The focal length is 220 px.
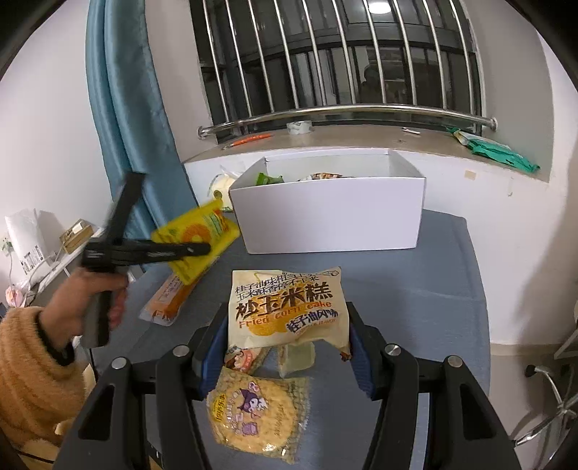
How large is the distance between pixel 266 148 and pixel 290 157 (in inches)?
6.44

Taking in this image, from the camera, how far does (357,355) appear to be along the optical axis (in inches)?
3.17

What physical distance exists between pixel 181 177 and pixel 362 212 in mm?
666

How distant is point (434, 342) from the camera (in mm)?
189

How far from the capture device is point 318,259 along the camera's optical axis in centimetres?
34.0

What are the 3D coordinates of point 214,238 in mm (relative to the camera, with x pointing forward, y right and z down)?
(317, -104, -17)

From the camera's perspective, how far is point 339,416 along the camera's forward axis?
15.6 cm

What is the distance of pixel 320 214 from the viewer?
0.314 meters

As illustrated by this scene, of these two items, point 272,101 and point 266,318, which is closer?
point 266,318

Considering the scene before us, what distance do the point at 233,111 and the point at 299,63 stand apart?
42.5cm

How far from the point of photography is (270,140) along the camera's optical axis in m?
0.721

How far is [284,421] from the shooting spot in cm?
14.6

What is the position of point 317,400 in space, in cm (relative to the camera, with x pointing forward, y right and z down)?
(17.4, 3.1, 14.2)

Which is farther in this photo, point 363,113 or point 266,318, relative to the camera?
point 363,113

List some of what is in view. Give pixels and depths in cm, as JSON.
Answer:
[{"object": "box", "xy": [329, 221], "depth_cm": 31.8}, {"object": "fried corn cake packet", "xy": [289, 307], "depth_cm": 9.5}, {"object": "round yellow cracker pack", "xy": [253, 412], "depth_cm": 15.4}]

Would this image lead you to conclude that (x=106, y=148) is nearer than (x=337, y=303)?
No

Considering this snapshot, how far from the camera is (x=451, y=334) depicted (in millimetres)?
190

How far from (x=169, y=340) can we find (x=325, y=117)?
3.498 feet
